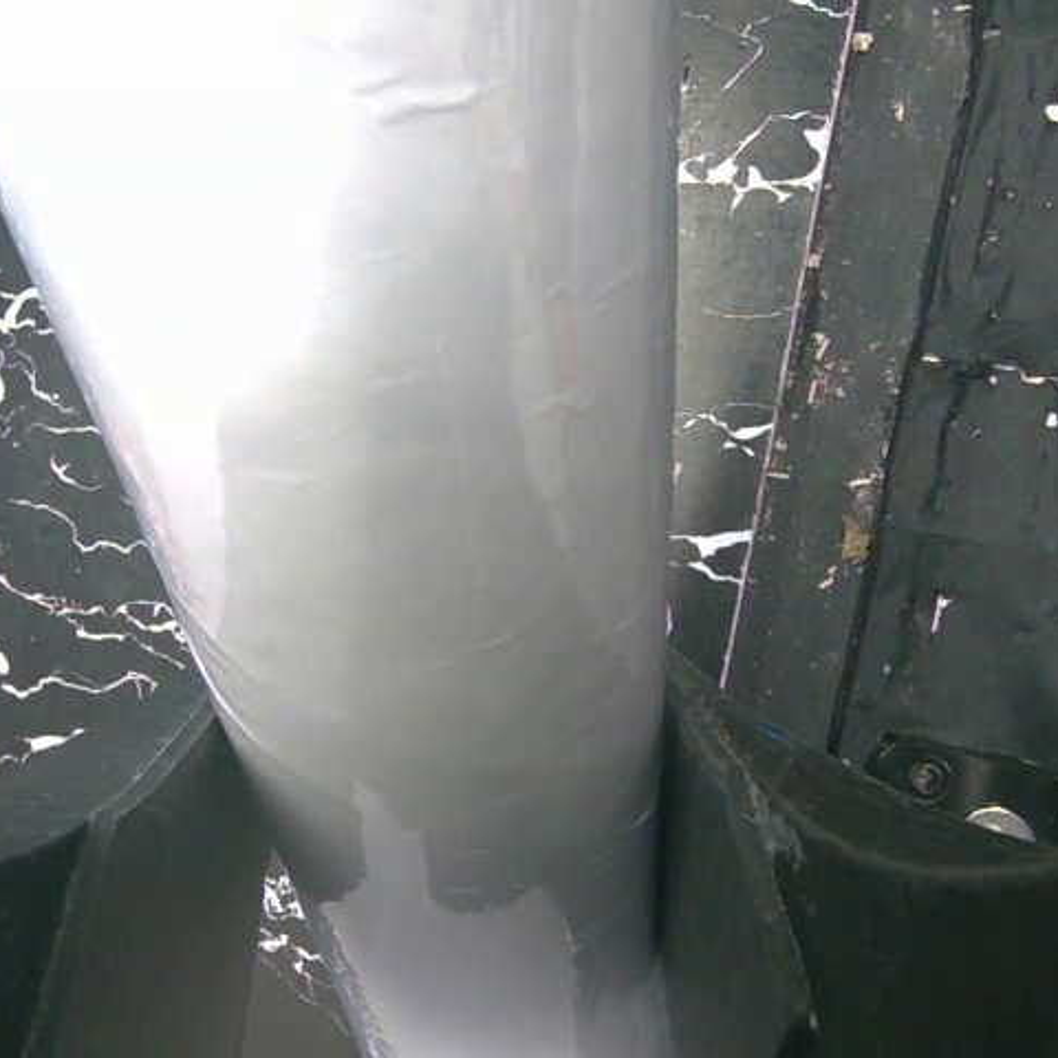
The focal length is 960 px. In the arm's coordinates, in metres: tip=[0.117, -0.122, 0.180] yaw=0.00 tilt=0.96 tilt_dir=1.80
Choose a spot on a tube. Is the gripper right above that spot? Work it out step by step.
Tube: at (336, 199)
Spot straight below the gripper: (626, 618)
Offset right in the image ≈ 0.019 m, ignoring height (the point only appears left of the landing spot because of the viewpoint)
Offset up in the image ≈ 0.036 m
Image right, in the arm's axes = (cos(yaw), sin(yaw)) = (cos(0.00), sin(0.00)) = (1.000, 0.000)
Image up, in the arm's axes = (-sin(yaw), cos(yaw)) = (0.000, 1.000)
Move = offset right · image right + offset up · image up = 0.019 · (1.000, 0.000) + 0.036 · (0.000, 1.000) = (0.019, 0.036) m
Goal = tip + move = (0.117, -0.122) + (0.019, 0.036) = (0.136, -0.086) m
Distance to move = √(0.019² + 0.036²) = 0.041 m
Lined up (within 0.02 m)? 0.041 ≥ 0.02, so no
